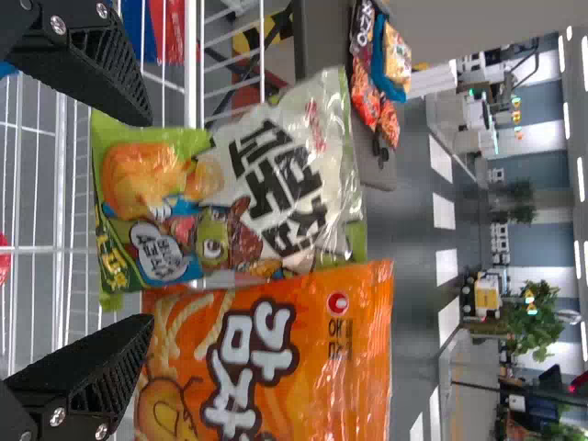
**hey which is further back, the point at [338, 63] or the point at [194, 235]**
The more distant is the point at [338, 63].

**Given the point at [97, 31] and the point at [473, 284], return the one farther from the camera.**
I'd go with the point at [473, 284].

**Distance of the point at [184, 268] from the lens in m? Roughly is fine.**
The point at [184, 268] sits about 0.27 m away.

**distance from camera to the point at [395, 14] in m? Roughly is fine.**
Close to 1.55 m.

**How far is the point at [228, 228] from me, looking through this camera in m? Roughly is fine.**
That's 0.25 m.

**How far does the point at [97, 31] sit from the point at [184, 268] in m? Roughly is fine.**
Roughly 0.18 m.

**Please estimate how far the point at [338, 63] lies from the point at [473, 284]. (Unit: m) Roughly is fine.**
Around 6.33 m, point to point.

